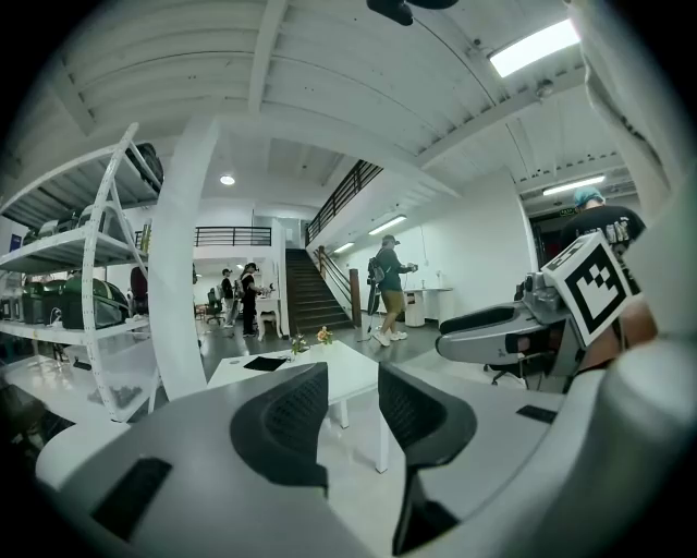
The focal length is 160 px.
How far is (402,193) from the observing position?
2.697 metres

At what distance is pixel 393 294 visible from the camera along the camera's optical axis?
7.640 feet

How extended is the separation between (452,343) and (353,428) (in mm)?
1501

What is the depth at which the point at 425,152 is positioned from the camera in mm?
1742

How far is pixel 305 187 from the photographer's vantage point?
230.81 inches

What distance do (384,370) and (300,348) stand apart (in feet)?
2.697

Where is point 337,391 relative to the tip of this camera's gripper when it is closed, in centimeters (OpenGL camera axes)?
(-6.0, -37.8, -46.0)

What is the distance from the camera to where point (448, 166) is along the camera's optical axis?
199.7cm

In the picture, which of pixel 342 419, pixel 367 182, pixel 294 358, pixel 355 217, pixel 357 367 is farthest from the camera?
pixel 355 217

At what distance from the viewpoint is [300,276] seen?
4.728 m

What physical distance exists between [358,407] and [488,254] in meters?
2.801

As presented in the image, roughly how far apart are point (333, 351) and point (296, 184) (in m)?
6.637

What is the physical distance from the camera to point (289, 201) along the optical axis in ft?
18.855

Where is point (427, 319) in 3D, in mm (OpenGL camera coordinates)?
(1706, -861, -3408)

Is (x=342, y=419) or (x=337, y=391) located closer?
(x=337, y=391)

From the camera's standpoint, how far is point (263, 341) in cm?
266.8

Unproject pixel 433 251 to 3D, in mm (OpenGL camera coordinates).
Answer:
(1688, 606, -3096)

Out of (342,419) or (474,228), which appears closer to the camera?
(342,419)

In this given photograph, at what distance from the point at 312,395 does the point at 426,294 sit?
11.987 ft

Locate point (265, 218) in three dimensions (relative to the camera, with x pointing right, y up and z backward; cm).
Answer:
(-343.0, 252.4, -596.1)

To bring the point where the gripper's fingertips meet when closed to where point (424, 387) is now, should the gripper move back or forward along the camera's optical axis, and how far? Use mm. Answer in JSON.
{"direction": "back", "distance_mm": 39}

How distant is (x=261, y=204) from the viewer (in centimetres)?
584.5

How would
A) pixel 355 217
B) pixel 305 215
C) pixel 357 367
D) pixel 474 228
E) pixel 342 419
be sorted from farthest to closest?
pixel 305 215, pixel 355 217, pixel 474 228, pixel 342 419, pixel 357 367

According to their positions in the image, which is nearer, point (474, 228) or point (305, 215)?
point (474, 228)

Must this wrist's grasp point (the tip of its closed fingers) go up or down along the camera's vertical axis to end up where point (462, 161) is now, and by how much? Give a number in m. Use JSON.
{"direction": "up", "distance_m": 1.830}

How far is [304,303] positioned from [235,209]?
4.984 metres

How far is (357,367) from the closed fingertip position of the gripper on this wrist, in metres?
0.757
